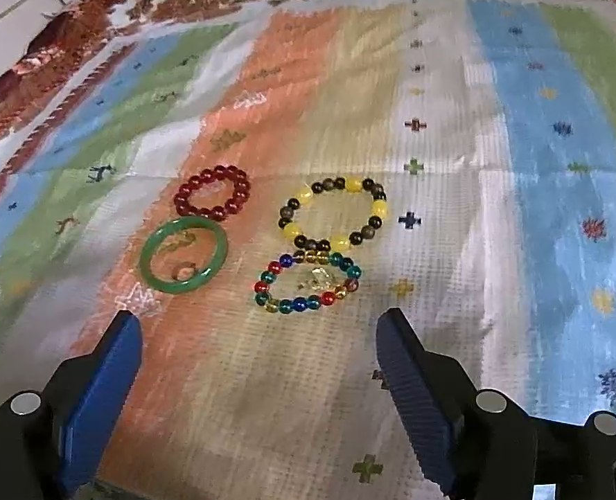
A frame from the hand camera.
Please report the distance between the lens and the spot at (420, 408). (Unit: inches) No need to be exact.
around 3 in

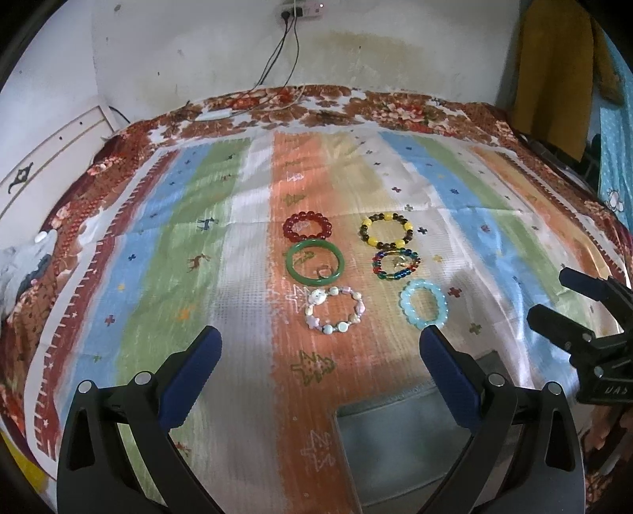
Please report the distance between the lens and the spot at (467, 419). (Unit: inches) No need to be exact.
around 2 in

